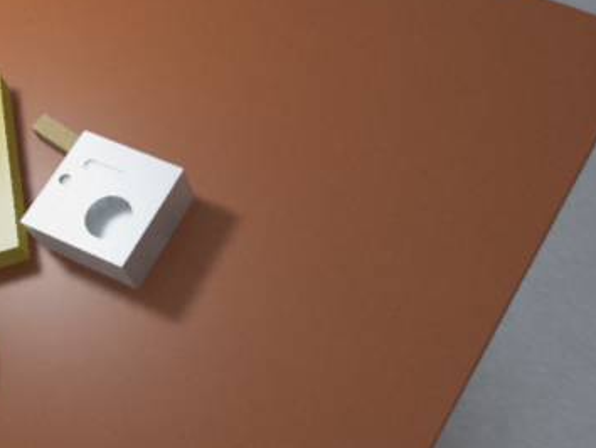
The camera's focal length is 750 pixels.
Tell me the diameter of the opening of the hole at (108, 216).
4.4 cm
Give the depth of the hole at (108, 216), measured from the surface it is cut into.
1.8 cm
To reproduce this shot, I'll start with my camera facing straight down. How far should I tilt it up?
29°
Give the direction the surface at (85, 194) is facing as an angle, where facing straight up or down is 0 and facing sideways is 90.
1°
